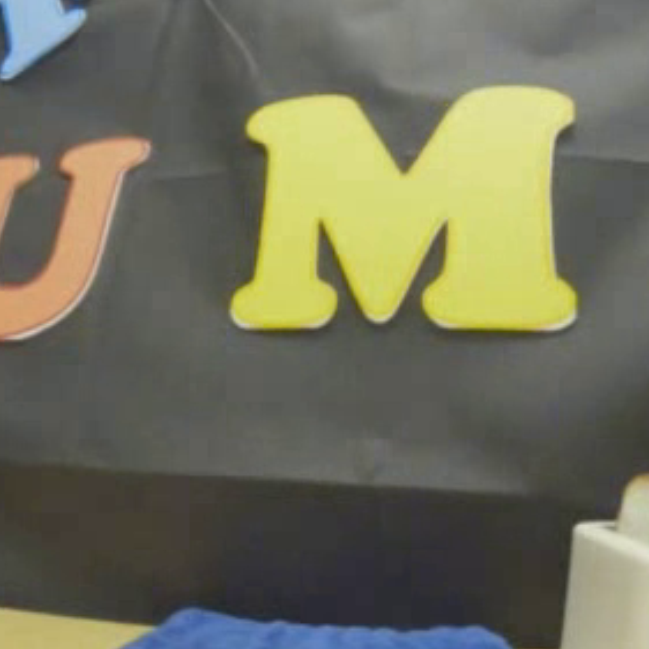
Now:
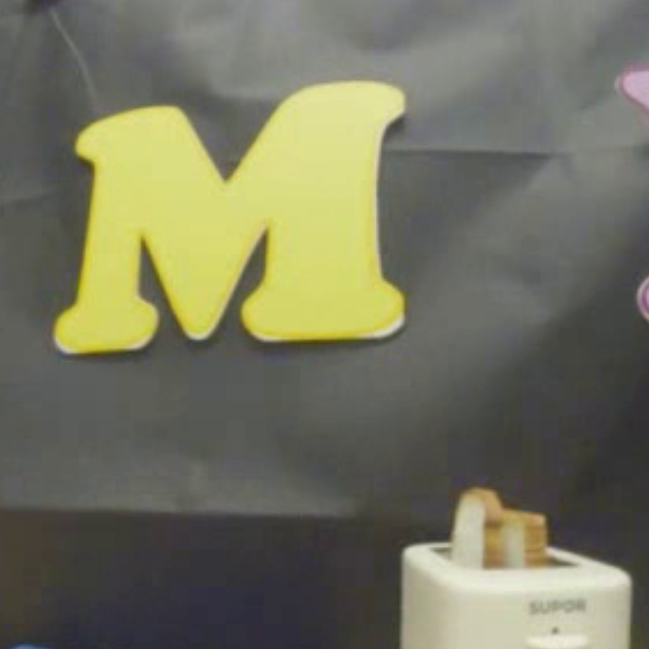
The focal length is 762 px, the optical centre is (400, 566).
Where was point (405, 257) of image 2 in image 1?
[577, 257]
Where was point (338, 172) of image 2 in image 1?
[514, 172]
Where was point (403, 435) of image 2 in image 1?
[571, 422]
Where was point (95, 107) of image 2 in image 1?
[262, 91]
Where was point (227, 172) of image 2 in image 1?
[404, 164]
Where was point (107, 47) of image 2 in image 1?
[267, 32]
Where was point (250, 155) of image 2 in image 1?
[427, 150]
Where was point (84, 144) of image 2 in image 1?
[255, 127]
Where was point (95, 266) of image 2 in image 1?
[272, 247]
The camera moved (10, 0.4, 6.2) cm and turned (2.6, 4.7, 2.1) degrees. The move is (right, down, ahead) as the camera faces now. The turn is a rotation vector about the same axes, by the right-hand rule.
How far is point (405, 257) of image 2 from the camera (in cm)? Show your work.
Match in image 1: (577, 257)
Lens distortion: too large to triangulate
Depth by eye: about 65.4 cm
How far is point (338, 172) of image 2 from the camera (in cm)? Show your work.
Match in image 1: (514, 172)
Lens distortion: too large to triangulate
Depth by eye: about 65.0 cm
